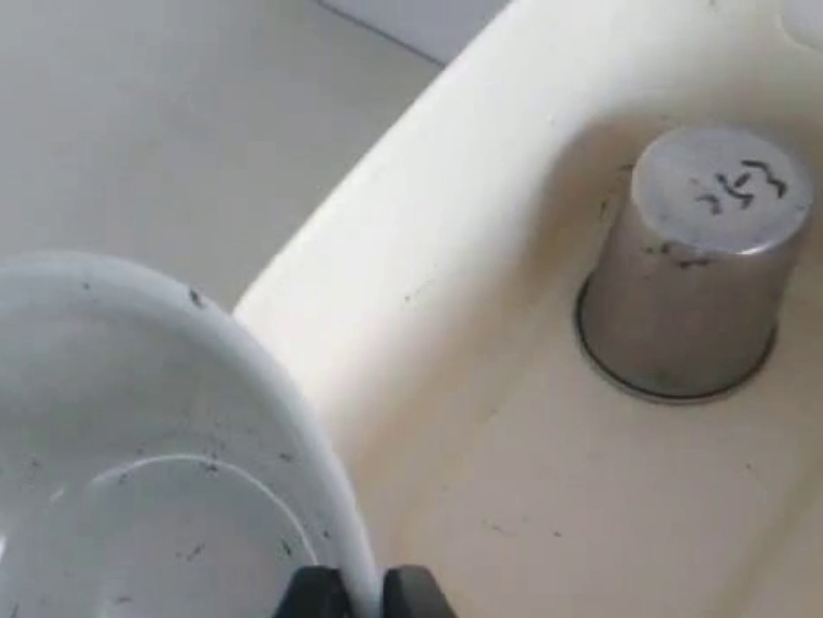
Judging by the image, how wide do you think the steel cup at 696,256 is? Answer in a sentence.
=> It measures about 2.5 inches.
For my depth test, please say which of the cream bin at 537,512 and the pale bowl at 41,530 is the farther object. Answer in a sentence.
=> The cream bin is further away.
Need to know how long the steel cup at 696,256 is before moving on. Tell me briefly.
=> Roughly 3.9 inches at its longest.
